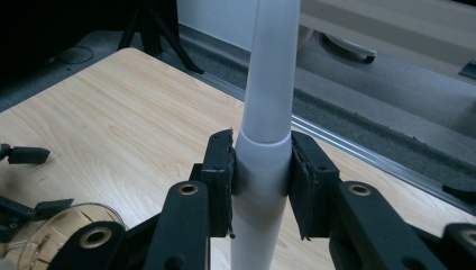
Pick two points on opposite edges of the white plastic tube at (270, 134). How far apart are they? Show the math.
Physical span: about 1.8 cm
Edge pixels: (240, 133), (290, 136)
Apparent span = sqrt((290 - 240)^2 + (136 - 133)^2) = 50 px
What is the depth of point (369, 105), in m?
1.369
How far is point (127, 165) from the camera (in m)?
0.356
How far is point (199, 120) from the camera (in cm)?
42.1
